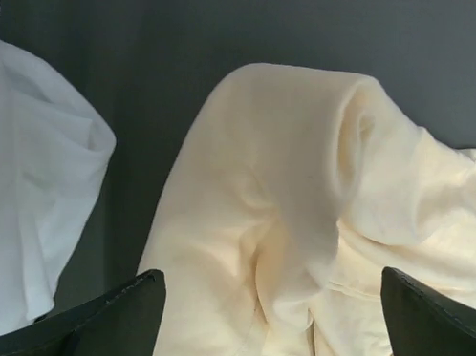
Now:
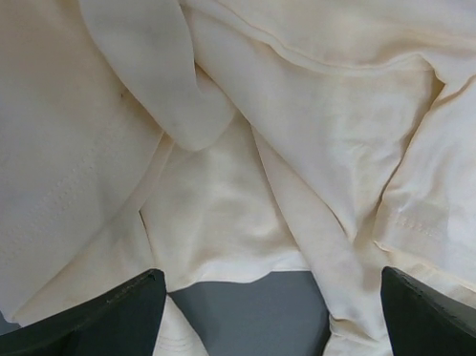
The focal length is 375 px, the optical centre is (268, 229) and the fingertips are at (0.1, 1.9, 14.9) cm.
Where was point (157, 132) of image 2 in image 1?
[266, 330]
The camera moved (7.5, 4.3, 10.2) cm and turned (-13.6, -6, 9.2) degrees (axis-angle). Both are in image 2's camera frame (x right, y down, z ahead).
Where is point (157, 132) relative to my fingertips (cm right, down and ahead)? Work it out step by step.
Same point in image 1: (266, 330)
Lens distortion: small
With the camera's turn undone = (266, 330) rotated by (13.6, 6, -9.2) degrees = (314, 235)
Shift in x = 314 - 157 = 157 px
Pixels from centre = 314 - 268 = 46 px
Depth = (focal length * move right - pixels from centre * move ahead) / shift = (375 * 7.5 - 46 * 10.2) / 157 = (2812.5 - 469.2) / 157 = 2343.3 / 157 = 14.9 cm
Right of the camera = (x - centre x) * depth / focal length = (157 - 268) * 14.9 / 375 = -4.4 cm
Down from the camera = (y - centre y) * depth / focal length = (132 - 229) * 14.9 / 375 = -3.9 cm
From the fingertips = (right, down, depth) - fingertips = (-4.4, -3.9, 14.9) - (0.1, 1.9, 14.9) = (-4.5, -5.8, 0.0) cm
Between the fingers? no
